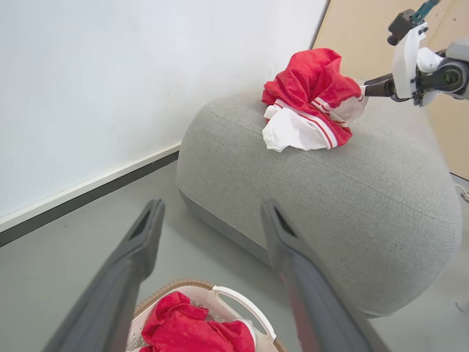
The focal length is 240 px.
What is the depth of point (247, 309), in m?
0.351
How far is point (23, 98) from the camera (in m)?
0.414
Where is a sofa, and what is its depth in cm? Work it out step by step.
Position in the image: (333, 195)
Edges: (198, 112), (460, 242)
Apparent size = sqrt((460 - 198)^2 + (242 - 112)^2) = 292 px
True size: about 51.2 cm
Distance from the camera = focal length * true size / apparent size = 240 * 51.2 / 292 = 42.1 cm
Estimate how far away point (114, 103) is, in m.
0.574
